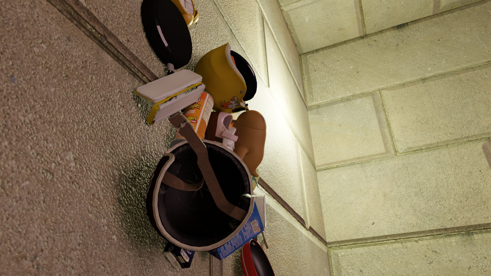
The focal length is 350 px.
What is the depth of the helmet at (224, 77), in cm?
110.7
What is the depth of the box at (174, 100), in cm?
87.6
